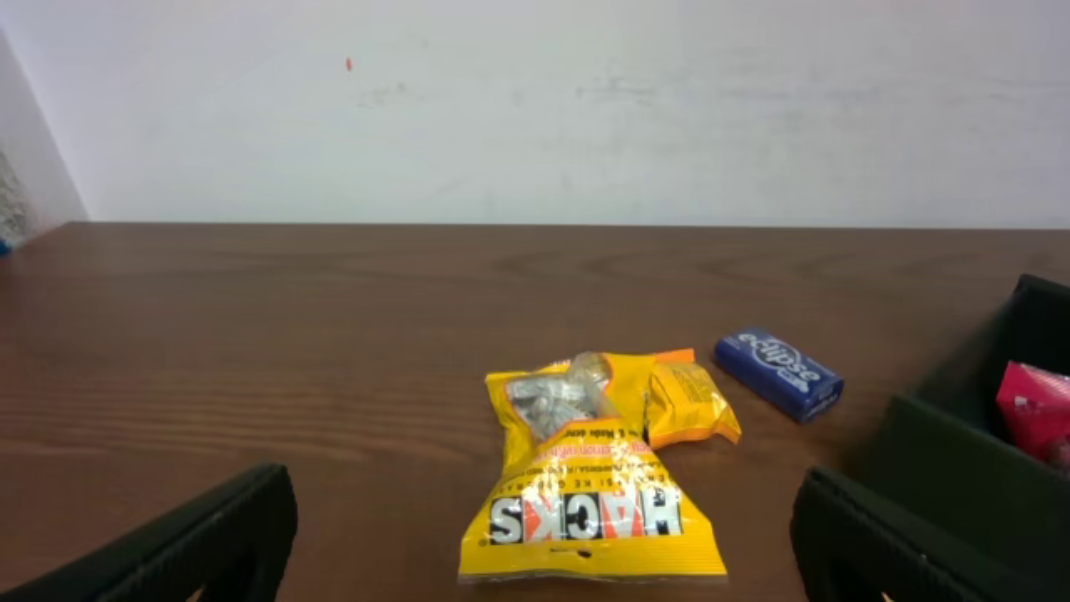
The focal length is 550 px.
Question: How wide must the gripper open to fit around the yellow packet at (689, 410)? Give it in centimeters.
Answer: approx. 4.6 cm

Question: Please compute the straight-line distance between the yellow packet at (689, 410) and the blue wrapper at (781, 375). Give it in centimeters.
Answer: approx. 7.7 cm

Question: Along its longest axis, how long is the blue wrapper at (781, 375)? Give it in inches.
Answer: approx. 3.1 in

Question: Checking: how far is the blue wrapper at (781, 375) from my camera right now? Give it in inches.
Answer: approx. 13.6 in

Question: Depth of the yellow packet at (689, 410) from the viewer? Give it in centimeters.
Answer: approx. 31.4 cm

